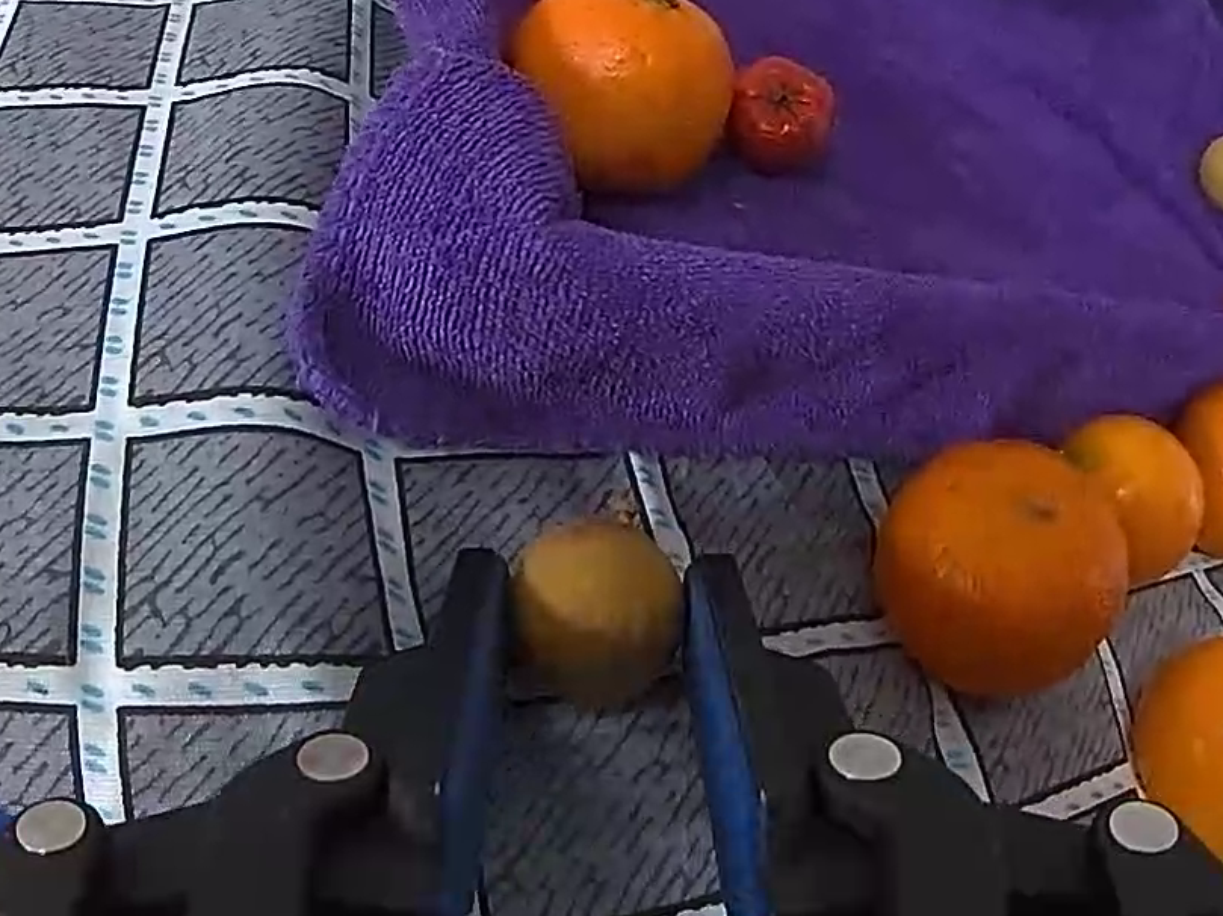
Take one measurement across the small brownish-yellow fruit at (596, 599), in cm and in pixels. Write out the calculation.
Physical size ≈ 2.5 cm
Edge pixels: (596, 517), (596, 708)
Size in the image = 708 - 517 = 191 px
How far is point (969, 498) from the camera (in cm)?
12.6
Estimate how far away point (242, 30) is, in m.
0.180
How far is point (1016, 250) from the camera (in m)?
0.212
